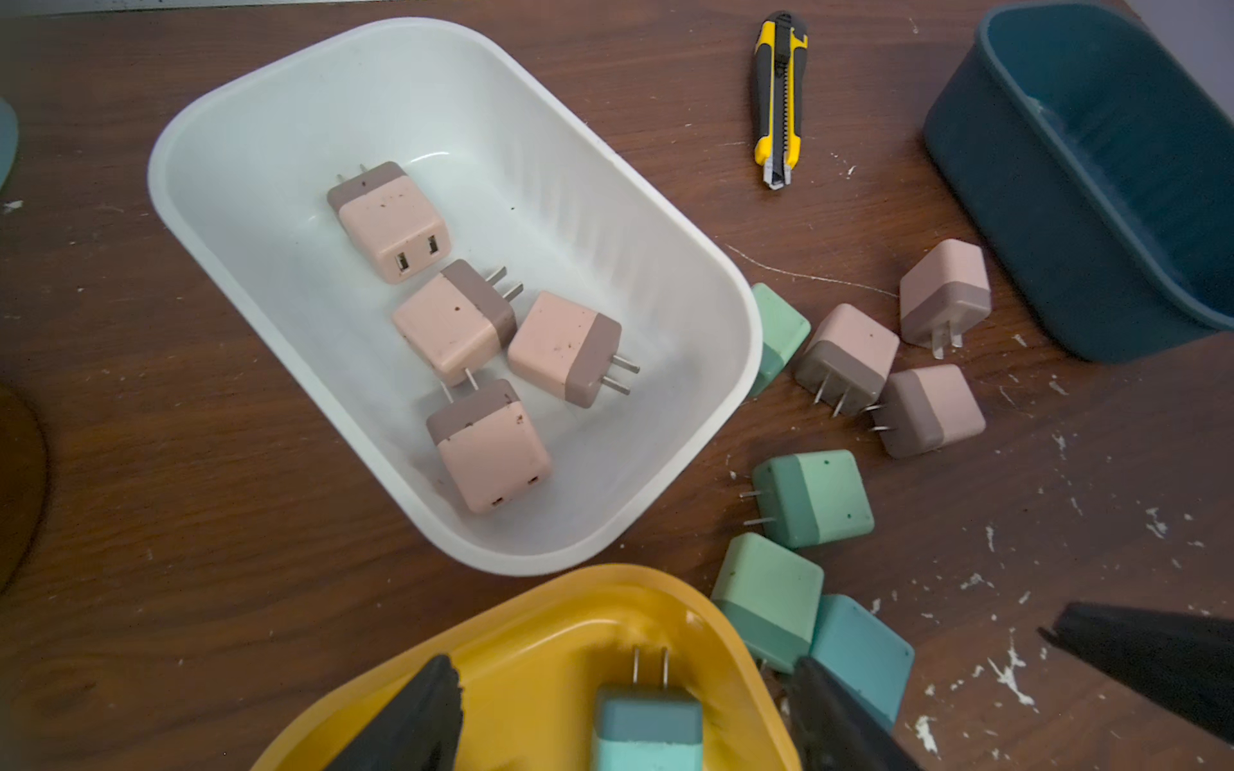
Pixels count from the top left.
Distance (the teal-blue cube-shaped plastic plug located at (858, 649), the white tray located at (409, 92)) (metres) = 0.342
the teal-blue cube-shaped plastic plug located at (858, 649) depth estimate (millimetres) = 188
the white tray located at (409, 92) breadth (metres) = 0.162
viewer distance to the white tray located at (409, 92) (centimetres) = 23.5
